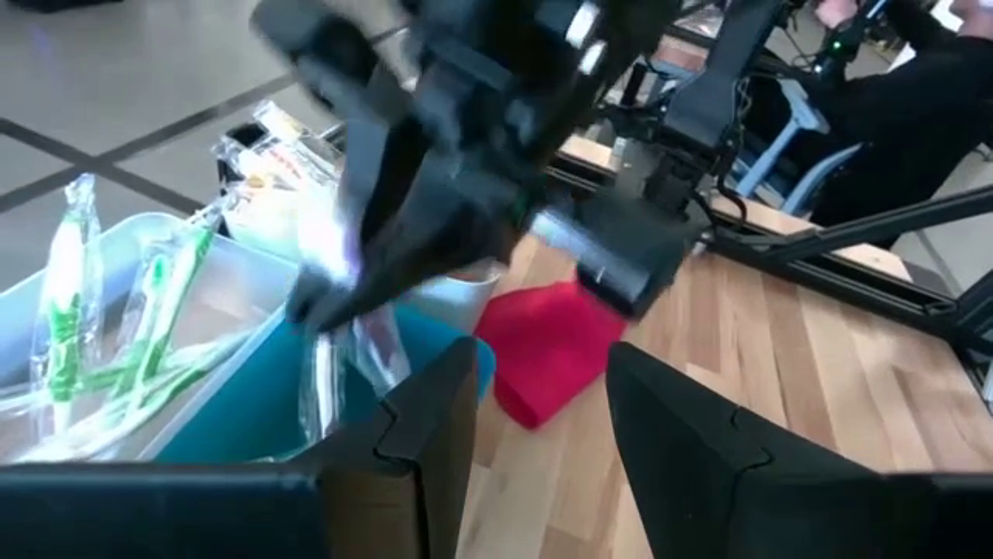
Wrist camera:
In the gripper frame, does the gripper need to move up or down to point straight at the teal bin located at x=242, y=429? down
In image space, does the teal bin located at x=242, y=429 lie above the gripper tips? no
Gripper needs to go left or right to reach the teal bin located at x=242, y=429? left
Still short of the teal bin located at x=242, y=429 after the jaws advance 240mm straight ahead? no
